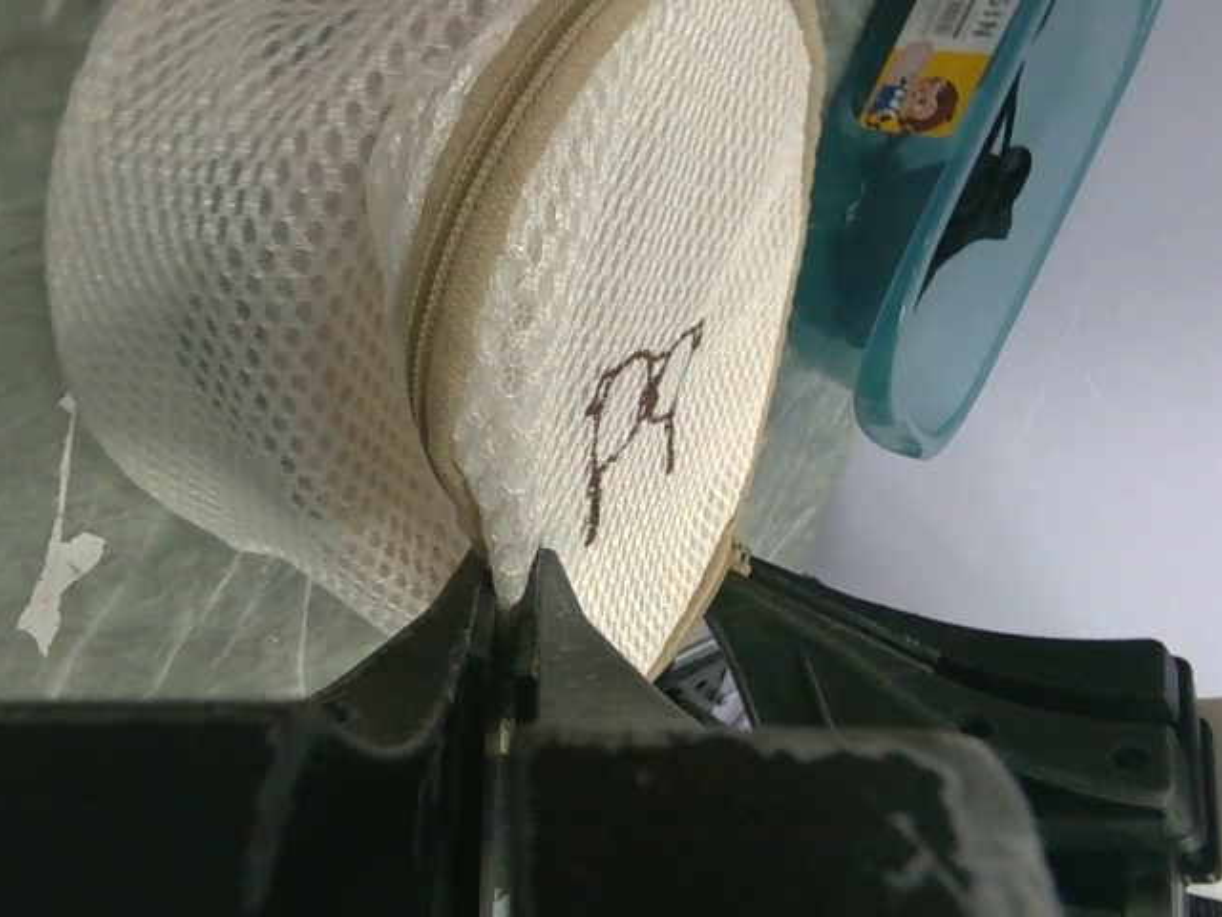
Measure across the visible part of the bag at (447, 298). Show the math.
Actual size ≈ 16.8 cm
Edge pixels: (46, 247), (781, 342)
Size in pixels = √((781 − 46)² + (342 − 247)²) = 741 px
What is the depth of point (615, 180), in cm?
13.3
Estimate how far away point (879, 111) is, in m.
0.390
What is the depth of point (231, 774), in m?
0.032
